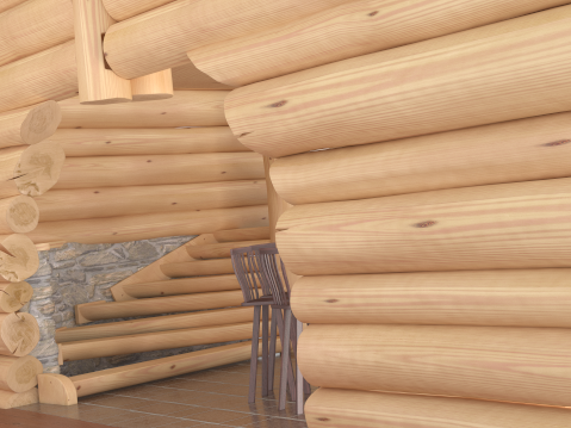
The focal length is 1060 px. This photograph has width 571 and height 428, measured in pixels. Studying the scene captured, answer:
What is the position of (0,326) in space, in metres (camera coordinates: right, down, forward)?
(-2.63, 1.04, 10.17)

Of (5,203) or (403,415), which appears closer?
(403,415)

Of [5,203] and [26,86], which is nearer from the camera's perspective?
[26,86]

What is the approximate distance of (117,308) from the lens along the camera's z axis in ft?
39.4

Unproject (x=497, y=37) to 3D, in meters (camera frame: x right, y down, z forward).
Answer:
(1.06, -0.88, 5.21)

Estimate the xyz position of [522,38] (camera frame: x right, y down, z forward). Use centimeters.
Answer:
(115, -85, 505)

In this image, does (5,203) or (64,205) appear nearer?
(5,203)

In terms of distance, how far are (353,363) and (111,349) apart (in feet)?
17.4

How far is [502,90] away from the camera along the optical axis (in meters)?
5.18

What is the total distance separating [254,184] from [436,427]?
8024 mm

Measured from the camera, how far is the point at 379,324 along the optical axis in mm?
6199

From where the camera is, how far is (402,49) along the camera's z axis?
5.84 meters

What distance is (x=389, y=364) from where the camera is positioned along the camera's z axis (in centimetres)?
597

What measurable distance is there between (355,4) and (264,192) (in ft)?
24.7

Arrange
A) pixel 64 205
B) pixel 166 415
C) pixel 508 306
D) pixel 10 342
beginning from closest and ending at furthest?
pixel 508 306
pixel 166 415
pixel 10 342
pixel 64 205

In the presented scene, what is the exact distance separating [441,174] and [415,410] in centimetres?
134

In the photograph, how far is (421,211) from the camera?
5.73 meters

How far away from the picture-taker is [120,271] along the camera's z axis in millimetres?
12489

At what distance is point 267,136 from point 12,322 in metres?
4.50

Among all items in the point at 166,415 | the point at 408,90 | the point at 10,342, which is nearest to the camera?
the point at 408,90

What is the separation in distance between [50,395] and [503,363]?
236 inches

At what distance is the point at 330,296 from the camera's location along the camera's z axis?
252 inches

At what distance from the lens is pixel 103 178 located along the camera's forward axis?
12.3m
